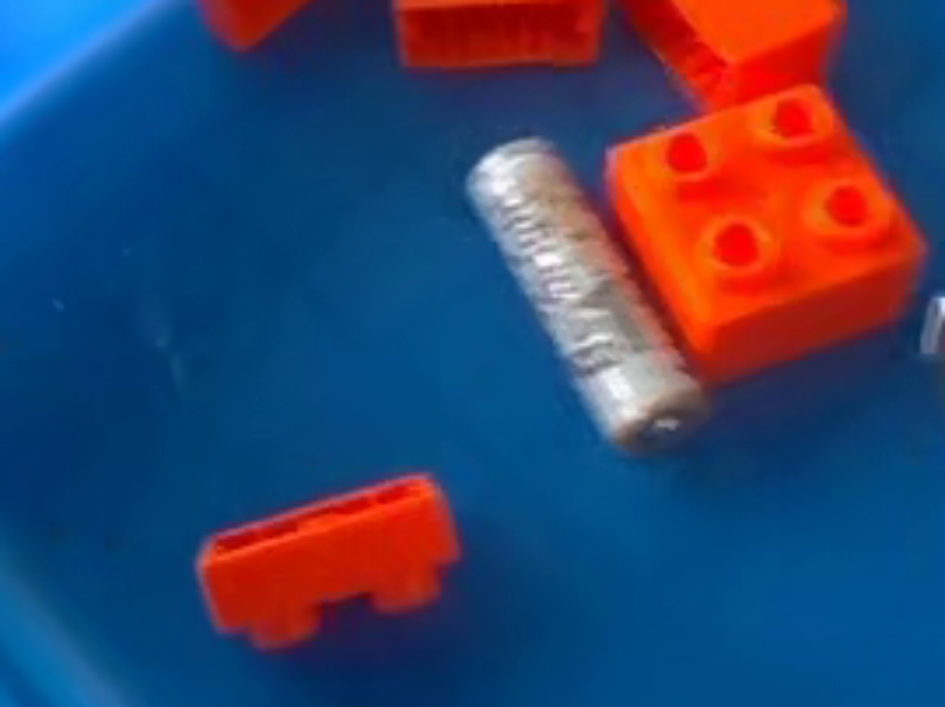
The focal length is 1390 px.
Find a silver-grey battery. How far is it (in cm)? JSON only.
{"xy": [635, 383], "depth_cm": 17.5}
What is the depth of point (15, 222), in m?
0.213
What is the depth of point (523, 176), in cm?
19.3
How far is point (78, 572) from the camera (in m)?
0.181
